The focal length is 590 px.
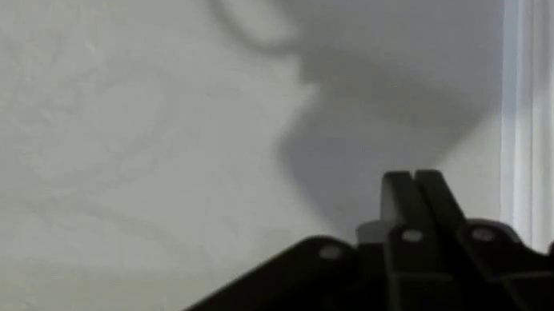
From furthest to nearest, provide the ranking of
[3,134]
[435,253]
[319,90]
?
[319,90] > [3,134] > [435,253]

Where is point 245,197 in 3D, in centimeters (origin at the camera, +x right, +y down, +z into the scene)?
(-1.6, 2.2, 30.0)

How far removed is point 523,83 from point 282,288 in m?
0.354

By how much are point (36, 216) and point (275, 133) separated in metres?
0.127

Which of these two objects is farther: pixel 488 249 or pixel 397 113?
pixel 397 113

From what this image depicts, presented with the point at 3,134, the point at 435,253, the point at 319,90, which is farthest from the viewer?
the point at 319,90

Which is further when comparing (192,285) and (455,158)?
(455,158)

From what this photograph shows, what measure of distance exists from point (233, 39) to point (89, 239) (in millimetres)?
138

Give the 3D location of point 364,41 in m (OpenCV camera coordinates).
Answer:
(0.056, -0.073, 0.372)

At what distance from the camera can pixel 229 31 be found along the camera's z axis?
33.6 centimetres

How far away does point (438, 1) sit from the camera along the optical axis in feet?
1.334

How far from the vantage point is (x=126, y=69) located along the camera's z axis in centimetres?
30.3

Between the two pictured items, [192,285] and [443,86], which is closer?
[192,285]

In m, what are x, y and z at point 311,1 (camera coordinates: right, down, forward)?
(0.022, -0.096, 0.366)

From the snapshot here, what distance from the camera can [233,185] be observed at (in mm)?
300

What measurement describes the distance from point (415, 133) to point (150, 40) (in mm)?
165

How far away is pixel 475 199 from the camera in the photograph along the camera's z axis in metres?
0.355

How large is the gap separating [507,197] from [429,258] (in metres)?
0.272

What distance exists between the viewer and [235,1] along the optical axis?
0.345 meters

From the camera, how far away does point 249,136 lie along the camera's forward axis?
315 mm

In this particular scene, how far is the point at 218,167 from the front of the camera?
30.1cm

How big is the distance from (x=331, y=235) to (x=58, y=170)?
14.0 centimetres

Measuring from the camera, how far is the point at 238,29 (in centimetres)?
33.9
